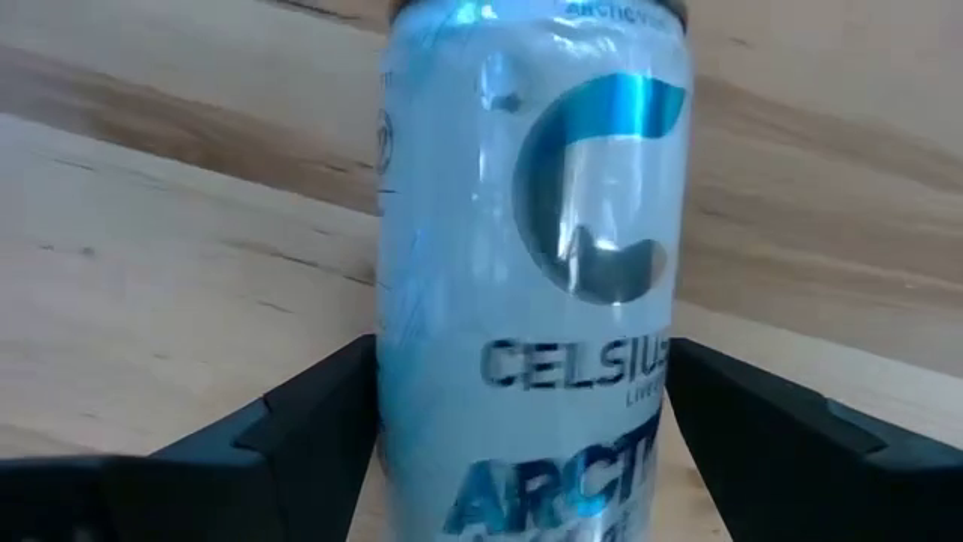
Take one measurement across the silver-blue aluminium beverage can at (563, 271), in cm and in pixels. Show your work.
True span ≈ 5.2 cm
Edges: (378, 268), (675, 273)
Apparent span = √((675 - 378)² + (273 - 268)²) = 297 px
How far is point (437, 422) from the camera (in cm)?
7.9
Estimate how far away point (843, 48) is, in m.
0.116
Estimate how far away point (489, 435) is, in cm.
7.7
